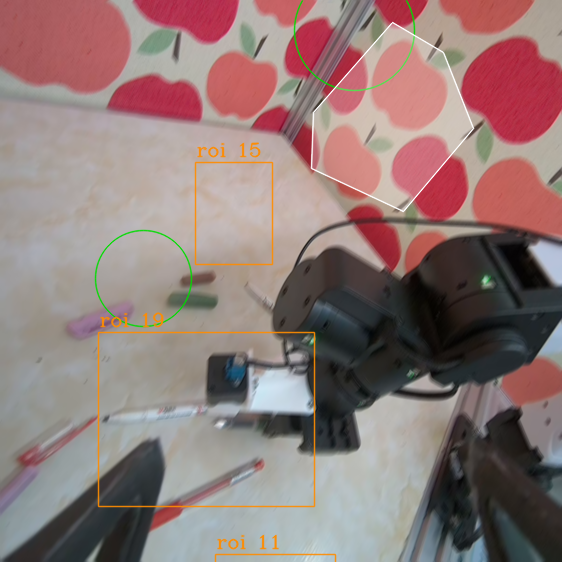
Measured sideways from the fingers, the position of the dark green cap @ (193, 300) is 0.143 m left.
